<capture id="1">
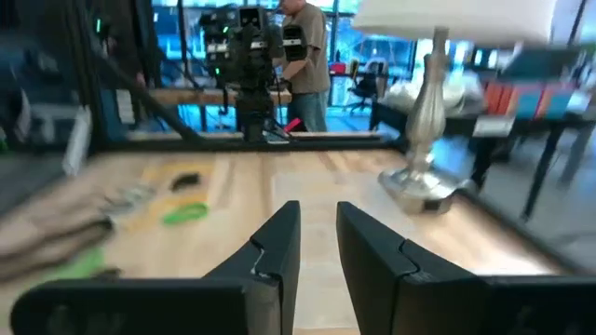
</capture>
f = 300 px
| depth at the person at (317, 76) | 1.835 m |
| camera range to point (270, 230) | 0.080 m |
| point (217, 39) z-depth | 0.534 m |
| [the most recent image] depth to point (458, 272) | 0.060 m |
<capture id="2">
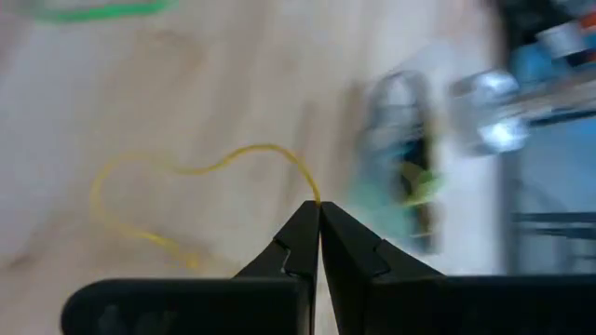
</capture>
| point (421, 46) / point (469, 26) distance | 0.173 m |
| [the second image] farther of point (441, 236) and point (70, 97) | point (441, 236) |
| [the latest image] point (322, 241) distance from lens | 0.094 m |
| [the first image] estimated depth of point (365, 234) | 0.079 m |
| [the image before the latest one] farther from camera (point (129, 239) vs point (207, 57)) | point (207, 57) |
